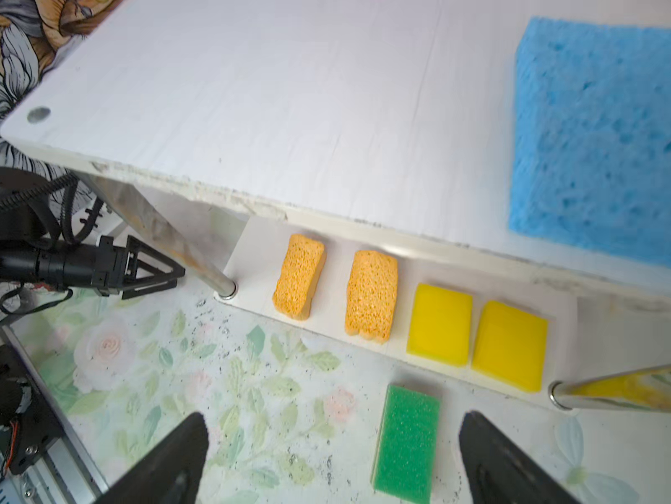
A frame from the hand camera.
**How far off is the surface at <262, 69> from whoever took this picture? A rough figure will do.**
Close to 18 centimetres.

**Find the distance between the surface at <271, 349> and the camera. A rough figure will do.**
The surface at <271, 349> sits about 44 centimetres away.

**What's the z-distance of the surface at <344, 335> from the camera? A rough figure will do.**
38 centimetres, roughly.

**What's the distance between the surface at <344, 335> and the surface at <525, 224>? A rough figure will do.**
30 centimetres

